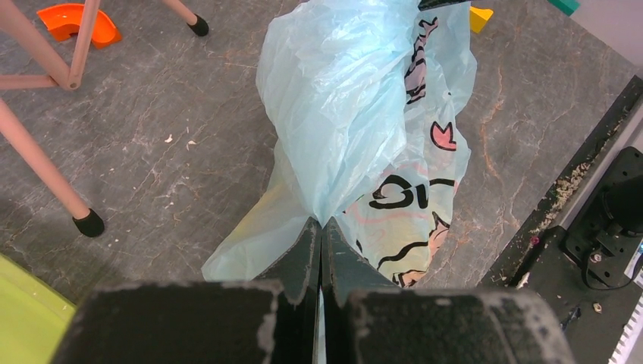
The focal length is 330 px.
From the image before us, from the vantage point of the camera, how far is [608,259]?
37.3cm

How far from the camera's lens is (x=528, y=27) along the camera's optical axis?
0.510m

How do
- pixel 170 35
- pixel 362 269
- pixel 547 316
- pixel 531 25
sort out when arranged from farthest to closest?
pixel 531 25
pixel 170 35
pixel 362 269
pixel 547 316

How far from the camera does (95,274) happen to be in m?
0.307

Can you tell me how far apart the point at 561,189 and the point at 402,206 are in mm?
320

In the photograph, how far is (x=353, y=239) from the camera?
0.714ft

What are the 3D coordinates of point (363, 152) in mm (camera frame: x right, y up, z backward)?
(15, 13, -138)

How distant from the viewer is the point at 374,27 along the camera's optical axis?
0.153 m

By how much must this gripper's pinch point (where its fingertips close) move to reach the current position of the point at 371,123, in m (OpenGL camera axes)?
(0.021, 0.044, 0.009)

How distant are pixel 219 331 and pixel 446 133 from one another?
0.836 feet

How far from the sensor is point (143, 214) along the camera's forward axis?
13.09 inches

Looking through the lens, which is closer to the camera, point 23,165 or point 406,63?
point 406,63

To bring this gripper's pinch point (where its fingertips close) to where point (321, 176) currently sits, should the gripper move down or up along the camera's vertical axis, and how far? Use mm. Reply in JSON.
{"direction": "up", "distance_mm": 21}

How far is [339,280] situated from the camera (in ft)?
0.254

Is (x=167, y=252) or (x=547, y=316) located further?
(x=167, y=252)

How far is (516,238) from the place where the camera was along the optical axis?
1.250ft

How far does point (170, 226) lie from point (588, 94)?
23.13 inches

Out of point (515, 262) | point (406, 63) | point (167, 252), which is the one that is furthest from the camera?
point (515, 262)

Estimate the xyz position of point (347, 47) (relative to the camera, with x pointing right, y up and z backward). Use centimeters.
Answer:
(0.9, 6.1, -14.6)

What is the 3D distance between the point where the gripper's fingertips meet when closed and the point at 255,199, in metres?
0.217

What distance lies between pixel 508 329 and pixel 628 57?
0.715m

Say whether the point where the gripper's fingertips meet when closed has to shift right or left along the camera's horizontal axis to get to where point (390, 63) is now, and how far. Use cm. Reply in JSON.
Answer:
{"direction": "right", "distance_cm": 3.1}

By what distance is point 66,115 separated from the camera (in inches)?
14.11

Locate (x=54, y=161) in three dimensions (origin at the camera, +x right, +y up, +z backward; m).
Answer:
(-0.285, 0.023, -0.339)

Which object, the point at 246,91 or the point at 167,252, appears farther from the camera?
the point at 246,91

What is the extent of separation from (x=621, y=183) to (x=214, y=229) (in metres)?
0.481

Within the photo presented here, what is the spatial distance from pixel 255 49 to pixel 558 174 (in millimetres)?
423
